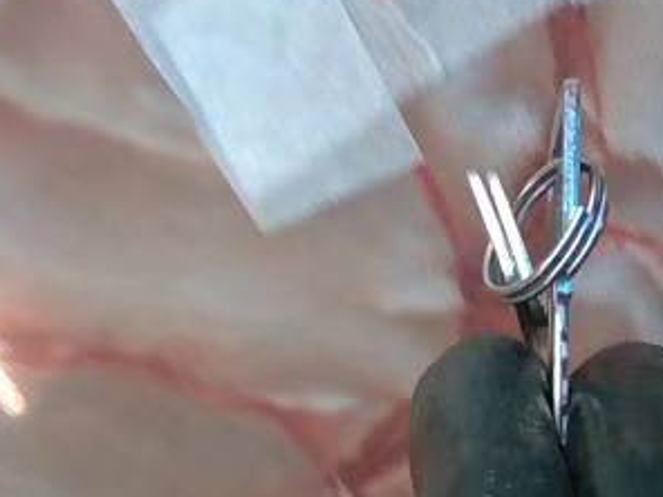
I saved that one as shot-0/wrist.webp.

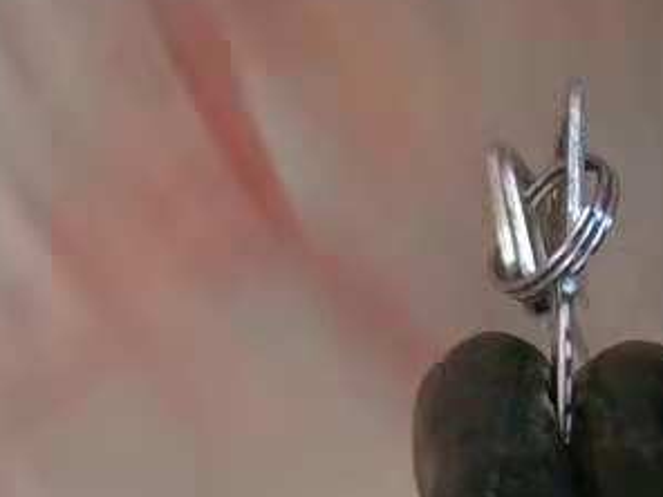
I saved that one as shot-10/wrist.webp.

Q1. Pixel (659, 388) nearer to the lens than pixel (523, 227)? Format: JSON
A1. {"estimate": true}

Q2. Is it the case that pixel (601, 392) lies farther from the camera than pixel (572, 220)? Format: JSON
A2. {"estimate": false}

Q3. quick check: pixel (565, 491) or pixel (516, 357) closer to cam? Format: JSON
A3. {"estimate": "pixel (565, 491)"}

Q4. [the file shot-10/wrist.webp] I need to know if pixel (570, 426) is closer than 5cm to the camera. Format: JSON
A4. {"estimate": false}

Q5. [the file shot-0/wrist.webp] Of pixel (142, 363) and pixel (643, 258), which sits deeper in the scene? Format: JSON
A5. {"estimate": "pixel (142, 363)"}

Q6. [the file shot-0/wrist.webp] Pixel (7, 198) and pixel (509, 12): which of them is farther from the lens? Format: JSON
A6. {"estimate": "pixel (7, 198)"}

